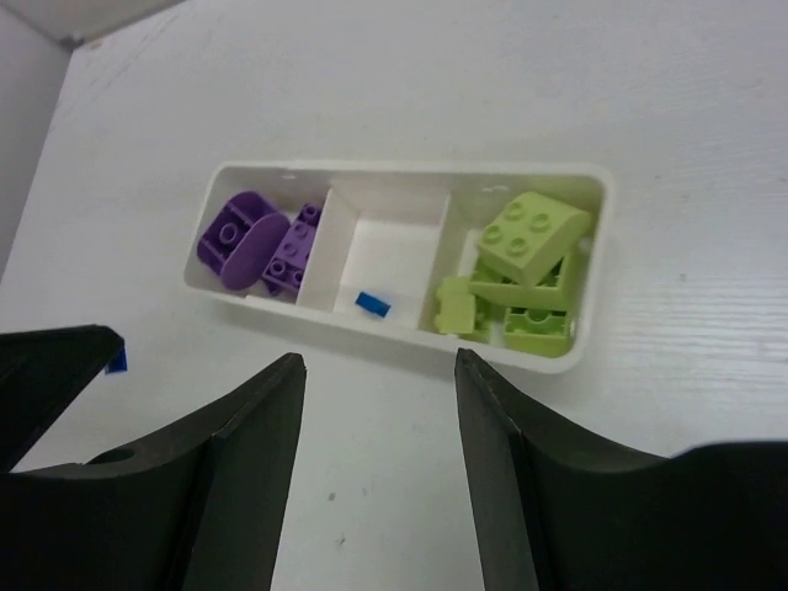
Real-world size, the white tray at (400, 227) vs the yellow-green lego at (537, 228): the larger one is the white tray.
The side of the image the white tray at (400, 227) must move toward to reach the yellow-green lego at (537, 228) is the right.
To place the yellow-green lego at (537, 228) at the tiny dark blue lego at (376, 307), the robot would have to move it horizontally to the left in the image.
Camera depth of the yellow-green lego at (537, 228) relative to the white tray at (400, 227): closer.
